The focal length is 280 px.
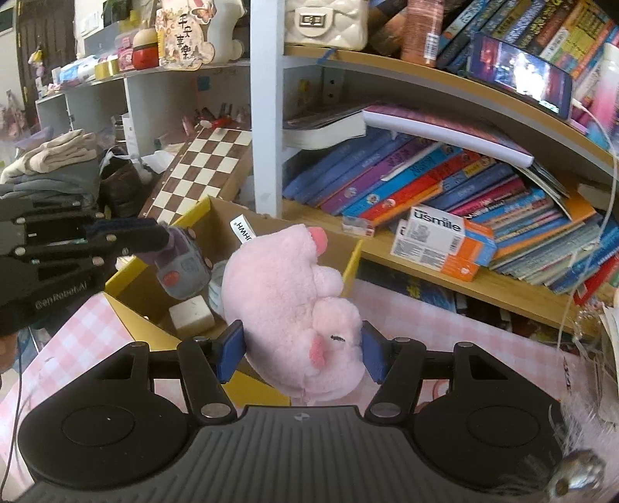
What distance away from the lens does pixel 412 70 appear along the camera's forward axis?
260mm

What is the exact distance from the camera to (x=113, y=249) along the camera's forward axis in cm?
14.9

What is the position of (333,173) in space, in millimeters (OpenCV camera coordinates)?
(57, -141, 470)

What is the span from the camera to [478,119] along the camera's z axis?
41.7cm

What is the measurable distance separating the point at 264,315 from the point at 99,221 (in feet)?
0.451

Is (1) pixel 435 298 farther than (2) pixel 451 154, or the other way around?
(1) pixel 435 298

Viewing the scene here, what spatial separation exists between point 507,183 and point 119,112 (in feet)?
3.737

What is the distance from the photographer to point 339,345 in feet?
0.397

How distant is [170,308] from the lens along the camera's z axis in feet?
1.181

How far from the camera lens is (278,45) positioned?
0.286 metres

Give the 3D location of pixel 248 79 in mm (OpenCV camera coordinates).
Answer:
(-127, -448, 619)

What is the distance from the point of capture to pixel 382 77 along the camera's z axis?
487 mm

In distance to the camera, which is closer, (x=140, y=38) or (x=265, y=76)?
(x=265, y=76)

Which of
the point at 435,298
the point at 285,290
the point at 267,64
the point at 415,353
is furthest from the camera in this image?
the point at 435,298

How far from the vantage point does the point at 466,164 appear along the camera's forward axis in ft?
1.182

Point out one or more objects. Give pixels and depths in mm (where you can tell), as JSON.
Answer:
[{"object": "cardboard box", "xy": [350, 267], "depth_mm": 315}, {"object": "white block", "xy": [192, 315], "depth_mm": 355}, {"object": "pink plush pig", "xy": [294, 310], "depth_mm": 128}, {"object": "white cable", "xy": [583, 272]}, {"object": "crowded bookshelf", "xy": [445, 194], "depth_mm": 402}]

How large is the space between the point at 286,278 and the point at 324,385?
0.174 feet

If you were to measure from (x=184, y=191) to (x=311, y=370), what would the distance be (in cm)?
42.5
